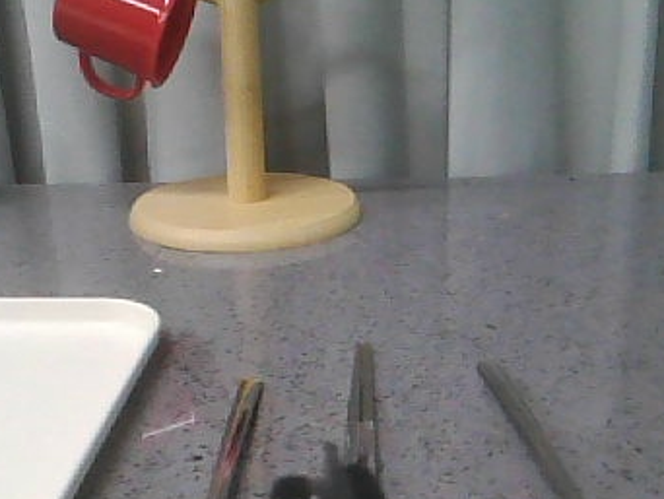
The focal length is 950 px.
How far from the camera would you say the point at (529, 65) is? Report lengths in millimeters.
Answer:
682 mm.
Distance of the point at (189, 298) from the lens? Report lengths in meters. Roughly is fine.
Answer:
0.48 m.
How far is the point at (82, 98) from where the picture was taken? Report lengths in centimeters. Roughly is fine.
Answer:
70 cm.
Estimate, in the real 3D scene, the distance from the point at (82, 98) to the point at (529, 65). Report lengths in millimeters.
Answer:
323 mm.
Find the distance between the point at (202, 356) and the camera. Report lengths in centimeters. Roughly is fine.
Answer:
42 cm.
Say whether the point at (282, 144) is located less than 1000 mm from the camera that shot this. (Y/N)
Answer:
Y.
